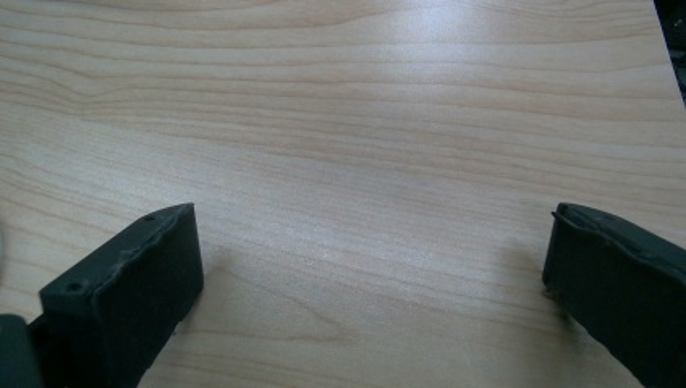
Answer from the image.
Say which is nearer to the lens: pixel (563, 92) or pixel (259, 270).
Pixel (259, 270)

Say which is nearer to the lens: pixel (677, 241) or pixel (292, 41).
Pixel (677, 241)

Say which is nearer to the lens: pixel (558, 75) or pixel (515, 249).
Pixel (515, 249)

Depth reading at pixel (525, 86)?
13.0 cm

